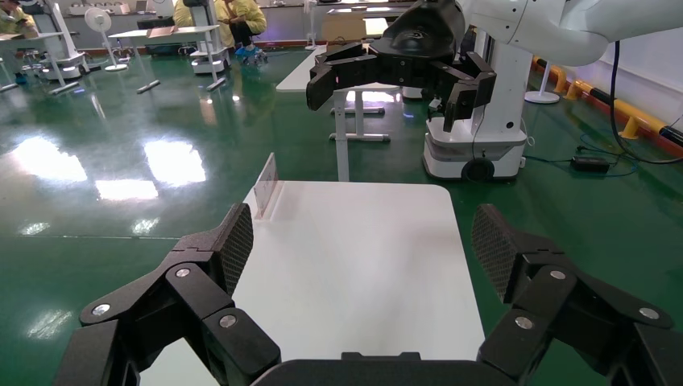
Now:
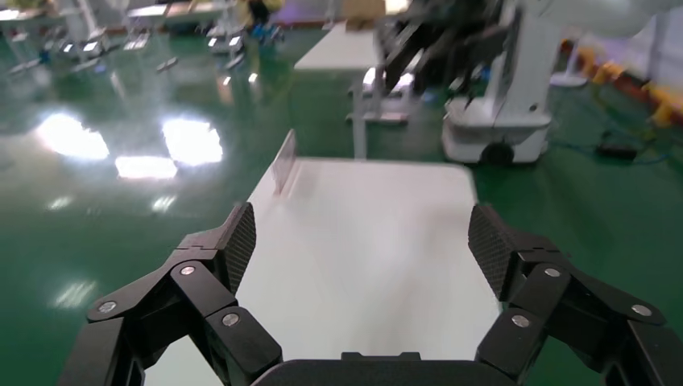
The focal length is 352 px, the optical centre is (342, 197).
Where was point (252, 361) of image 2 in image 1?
on the gripper
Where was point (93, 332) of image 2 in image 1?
on the gripper
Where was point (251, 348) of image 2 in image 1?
on the gripper
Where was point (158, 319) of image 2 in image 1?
on the gripper
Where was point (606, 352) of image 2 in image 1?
on the gripper
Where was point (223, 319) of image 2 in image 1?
on the gripper
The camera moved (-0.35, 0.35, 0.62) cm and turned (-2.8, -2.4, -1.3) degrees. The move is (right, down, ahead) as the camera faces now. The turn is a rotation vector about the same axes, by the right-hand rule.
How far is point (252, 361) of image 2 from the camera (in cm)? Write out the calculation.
In image 1: it moves with the camera, so can't triangulate
Depth ~ 7.5 cm
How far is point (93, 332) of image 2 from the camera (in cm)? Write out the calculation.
In image 1: it moves with the camera, so can't triangulate
Depth ~ 8.3 cm
